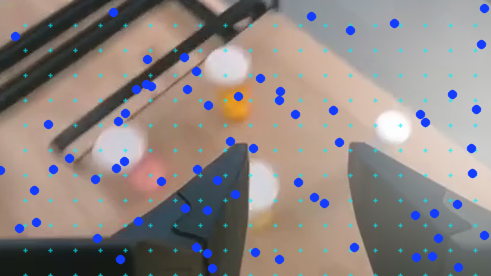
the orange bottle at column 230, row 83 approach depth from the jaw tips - 12.0 cm
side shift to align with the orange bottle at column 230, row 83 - 3.4 cm to the left
